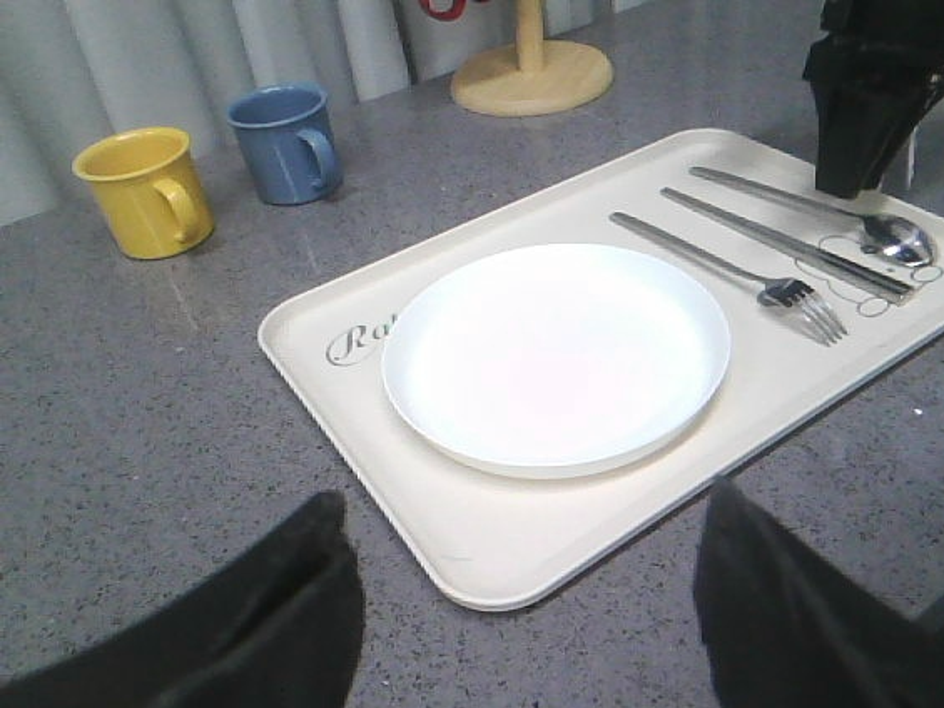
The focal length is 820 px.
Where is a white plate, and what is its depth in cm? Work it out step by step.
Location: (547, 359)
Edges: (383, 360), (727, 360)
Size in pixels = 727 - 383 = 344 px
Real size ≈ 18.0 cm
Depth = focal length · real size / size in pixels = 820 · 18.0 / 344 = 42.9 cm
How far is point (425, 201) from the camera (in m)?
0.614
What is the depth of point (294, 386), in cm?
43.8
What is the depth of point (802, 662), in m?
0.085
